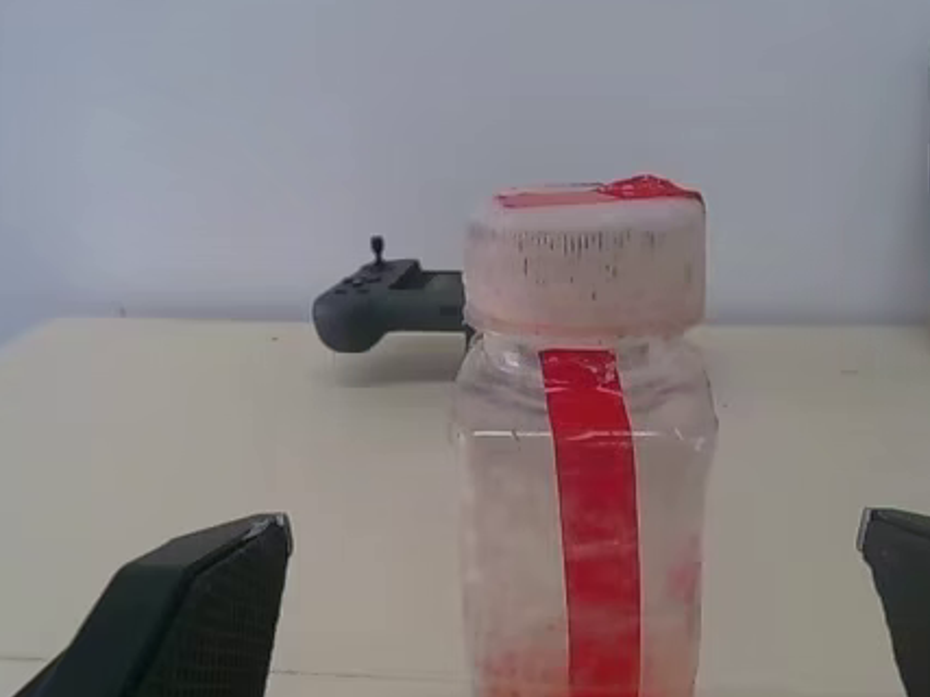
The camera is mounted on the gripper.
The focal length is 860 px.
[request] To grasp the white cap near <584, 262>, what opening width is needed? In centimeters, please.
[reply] 2.3 centimeters.
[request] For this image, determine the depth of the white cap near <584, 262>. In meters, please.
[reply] 0.124 meters.
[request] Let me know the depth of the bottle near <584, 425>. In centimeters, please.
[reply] 12.6 centimeters.
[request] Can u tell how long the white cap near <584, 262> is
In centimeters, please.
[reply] 3.6 centimeters.
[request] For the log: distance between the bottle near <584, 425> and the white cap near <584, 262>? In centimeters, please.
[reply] 2.4 centimeters.
